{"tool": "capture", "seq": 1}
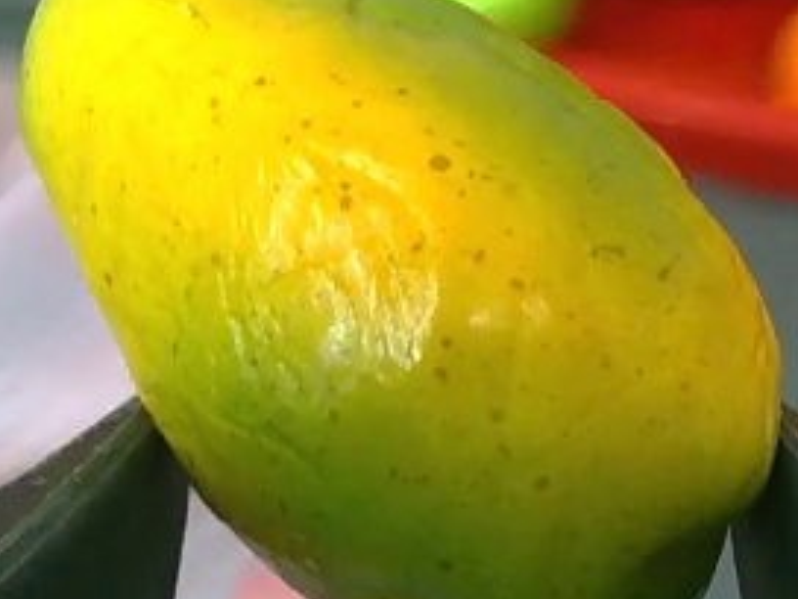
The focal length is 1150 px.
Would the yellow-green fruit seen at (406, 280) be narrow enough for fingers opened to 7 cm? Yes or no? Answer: yes
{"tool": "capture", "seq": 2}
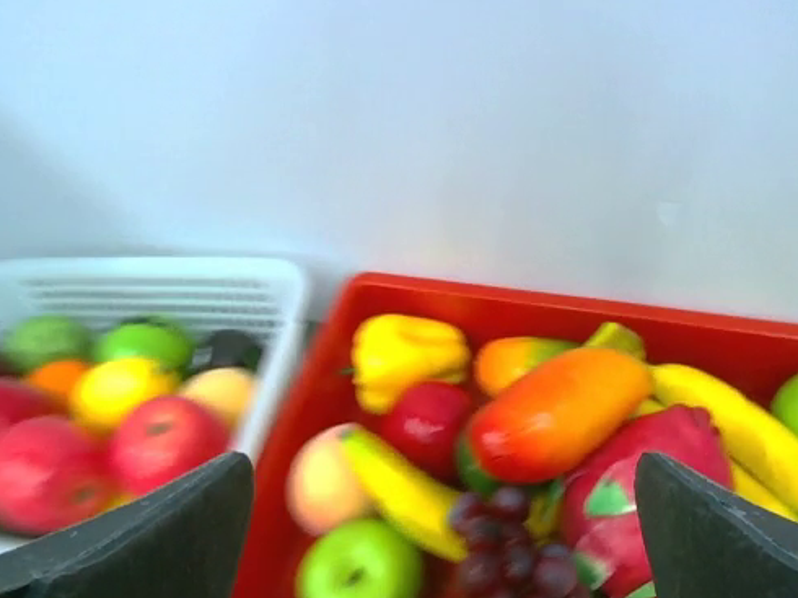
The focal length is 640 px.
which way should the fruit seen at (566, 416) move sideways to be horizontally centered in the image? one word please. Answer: left
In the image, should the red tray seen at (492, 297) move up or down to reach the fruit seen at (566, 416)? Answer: down
